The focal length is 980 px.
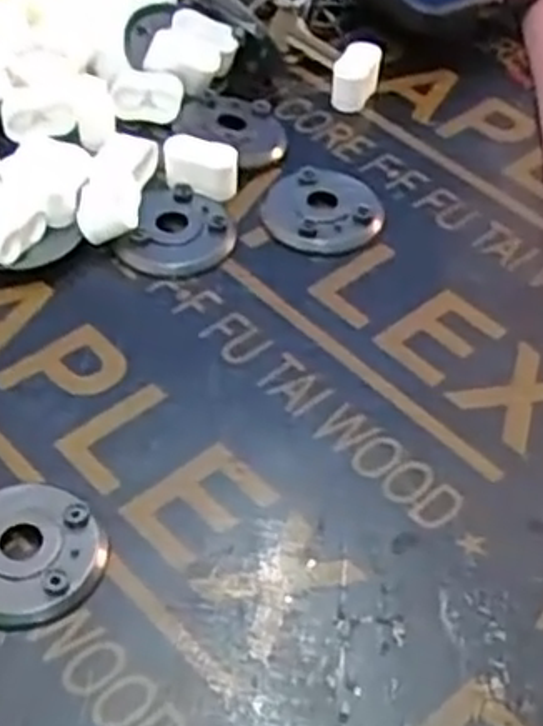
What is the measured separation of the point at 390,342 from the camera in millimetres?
310

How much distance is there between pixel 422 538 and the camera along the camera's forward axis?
0.261 m

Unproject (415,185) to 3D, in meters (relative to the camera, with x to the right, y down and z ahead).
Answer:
(0.052, -0.064, 0.364)

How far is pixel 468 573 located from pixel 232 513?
6.5 centimetres

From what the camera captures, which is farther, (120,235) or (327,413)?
(120,235)

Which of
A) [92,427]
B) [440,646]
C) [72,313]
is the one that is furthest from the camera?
[72,313]

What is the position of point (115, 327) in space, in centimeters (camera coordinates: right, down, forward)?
(-4.9, -1.1, 31.0)

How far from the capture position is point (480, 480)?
0.275 metres

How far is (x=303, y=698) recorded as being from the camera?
0.230m

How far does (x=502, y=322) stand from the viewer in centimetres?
31.8

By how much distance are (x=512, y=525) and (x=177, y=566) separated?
0.091 metres

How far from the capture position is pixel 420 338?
1.019 ft

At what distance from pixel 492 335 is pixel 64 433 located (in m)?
0.136

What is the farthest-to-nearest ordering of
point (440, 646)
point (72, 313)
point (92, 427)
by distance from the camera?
point (72, 313), point (92, 427), point (440, 646)

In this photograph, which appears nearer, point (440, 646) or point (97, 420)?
point (440, 646)

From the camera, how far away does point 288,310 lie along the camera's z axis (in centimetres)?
31.9

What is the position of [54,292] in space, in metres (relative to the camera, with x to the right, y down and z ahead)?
(-0.070, -0.022, 0.318)

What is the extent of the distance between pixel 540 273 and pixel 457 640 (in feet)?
0.467

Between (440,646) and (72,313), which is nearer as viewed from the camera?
(440,646)

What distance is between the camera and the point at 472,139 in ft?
1.260

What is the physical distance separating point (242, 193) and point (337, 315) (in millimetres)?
65

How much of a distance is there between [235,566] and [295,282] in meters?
0.111

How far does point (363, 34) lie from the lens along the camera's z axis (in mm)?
428
